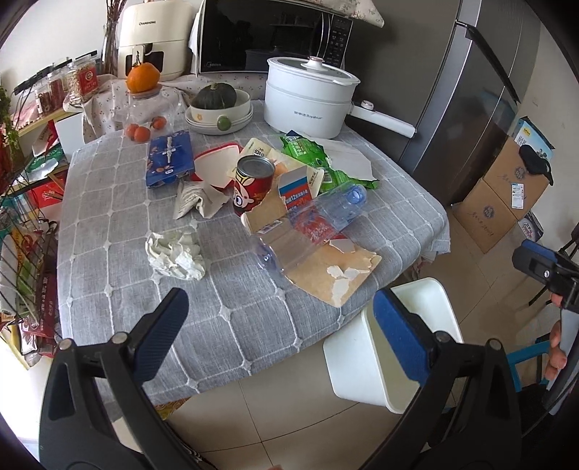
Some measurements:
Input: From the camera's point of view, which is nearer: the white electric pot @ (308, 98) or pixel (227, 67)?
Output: the white electric pot @ (308, 98)
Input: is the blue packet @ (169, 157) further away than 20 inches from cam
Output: nope
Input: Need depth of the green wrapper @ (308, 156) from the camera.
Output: 38.6 centimetres
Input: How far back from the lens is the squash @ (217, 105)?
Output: 42.5 centimetres
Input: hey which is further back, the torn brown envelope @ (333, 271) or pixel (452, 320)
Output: pixel (452, 320)
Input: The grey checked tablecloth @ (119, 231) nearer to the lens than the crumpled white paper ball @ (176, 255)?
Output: nope
